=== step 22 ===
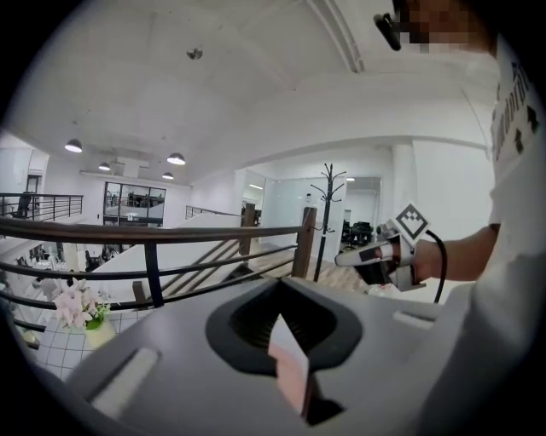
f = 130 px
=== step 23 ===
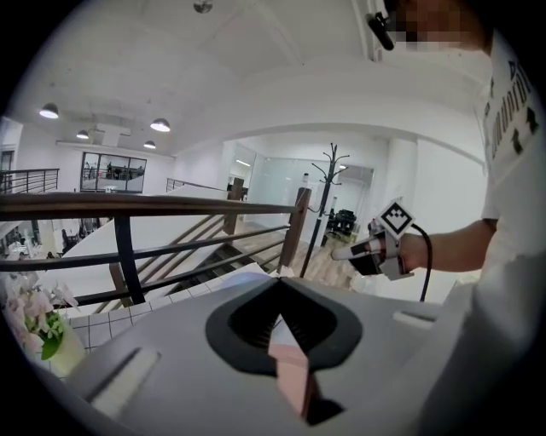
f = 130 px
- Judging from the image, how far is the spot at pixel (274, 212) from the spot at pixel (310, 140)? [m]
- 3.12 m
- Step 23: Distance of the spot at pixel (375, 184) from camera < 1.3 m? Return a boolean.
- False
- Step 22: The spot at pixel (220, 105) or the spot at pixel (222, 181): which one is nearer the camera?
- The spot at pixel (220, 105)
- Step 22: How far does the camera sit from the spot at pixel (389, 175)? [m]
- 2.35 m
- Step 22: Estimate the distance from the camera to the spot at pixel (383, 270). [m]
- 0.21 m
